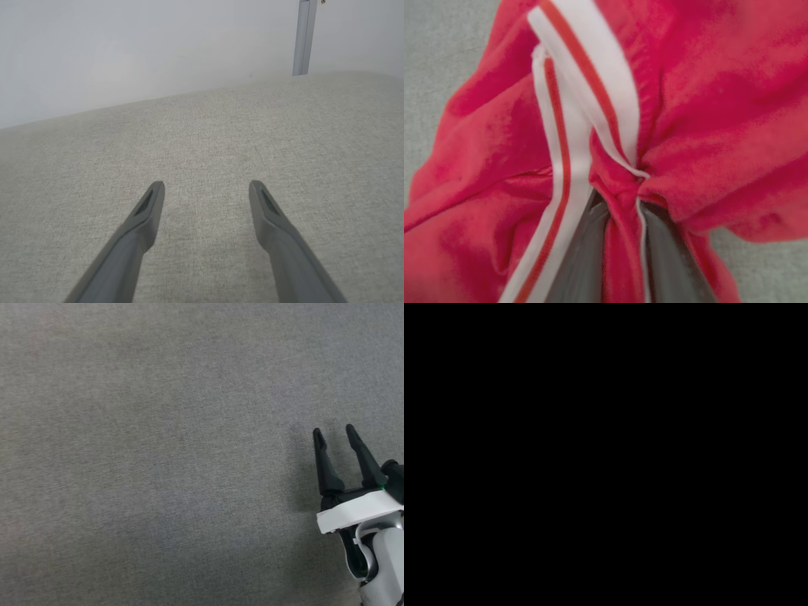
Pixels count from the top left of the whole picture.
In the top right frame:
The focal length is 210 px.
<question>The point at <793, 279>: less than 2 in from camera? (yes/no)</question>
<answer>No</answer>
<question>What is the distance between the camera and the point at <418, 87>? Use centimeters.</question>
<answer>16.8 cm</answer>
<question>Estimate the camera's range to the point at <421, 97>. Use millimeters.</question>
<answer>164 mm</answer>
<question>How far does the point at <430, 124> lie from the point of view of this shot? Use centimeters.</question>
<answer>15.5 cm</answer>
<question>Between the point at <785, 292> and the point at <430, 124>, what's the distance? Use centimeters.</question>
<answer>23.0 cm</answer>
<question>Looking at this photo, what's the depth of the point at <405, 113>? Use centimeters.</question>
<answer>16.8 cm</answer>
